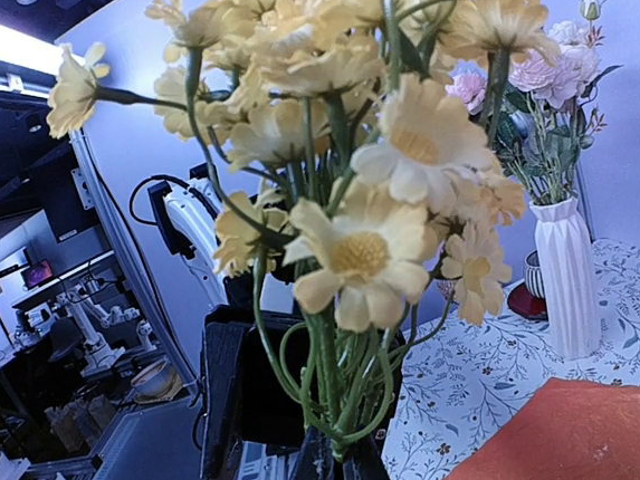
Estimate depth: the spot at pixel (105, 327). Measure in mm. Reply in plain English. The range from the camera to the spot at pixel (105, 327) is 1246 mm.
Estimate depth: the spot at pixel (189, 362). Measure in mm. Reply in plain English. The range from the camera to the spot at pixel (189, 362) is 838 mm.
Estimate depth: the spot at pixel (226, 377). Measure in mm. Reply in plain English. The range from the camera to the spot at pixel (226, 377) is 141 mm.
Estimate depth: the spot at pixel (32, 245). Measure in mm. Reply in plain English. The range from the camera to the spot at pixel (32, 245) is 3224 mm.
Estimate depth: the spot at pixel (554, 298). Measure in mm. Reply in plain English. The range from the camera to the spot at pixel (554, 298) is 449 mm.
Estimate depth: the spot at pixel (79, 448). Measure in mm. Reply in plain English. The range from the camera to the spot at pixel (79, 448) is 2270 mm.
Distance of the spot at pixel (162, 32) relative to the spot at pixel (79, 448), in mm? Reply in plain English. The real-world distance between the spot at pixel (79, 448) and the spot at pixel (162, 32) is approximately 3034 mm.
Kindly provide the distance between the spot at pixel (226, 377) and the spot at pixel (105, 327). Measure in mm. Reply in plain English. Between the spot at pixel (226, 377) and the spot at pixel (105, 327), the distance is 1371 mm.
